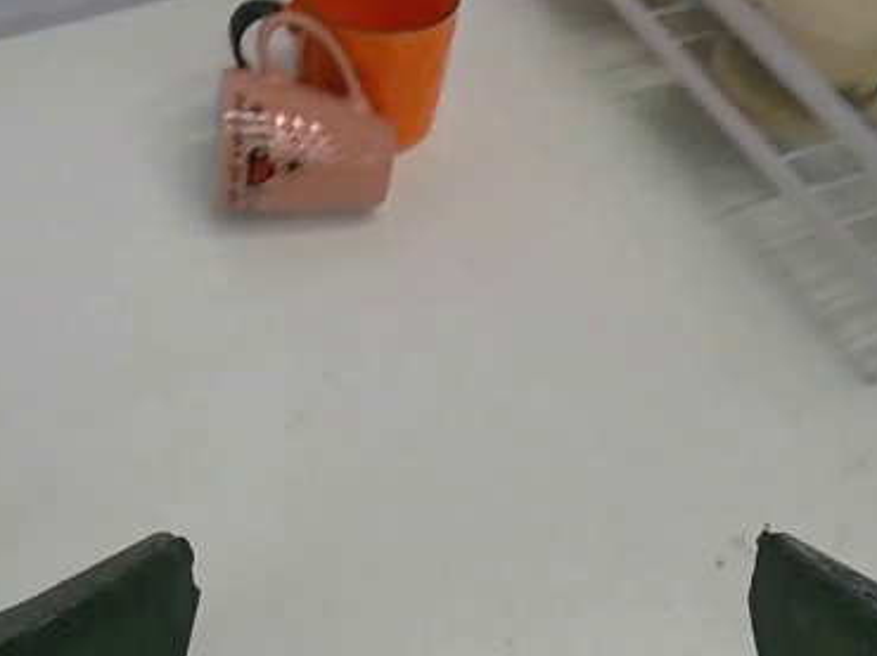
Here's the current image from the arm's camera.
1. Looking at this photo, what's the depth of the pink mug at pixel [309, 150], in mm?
457 millimeters.
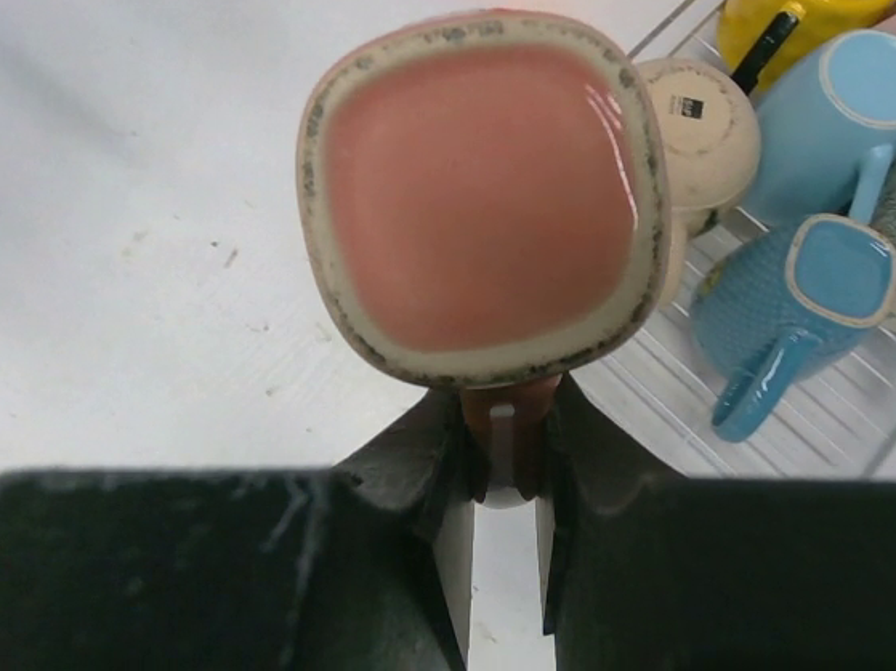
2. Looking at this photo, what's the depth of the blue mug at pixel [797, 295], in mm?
273 millimeters.
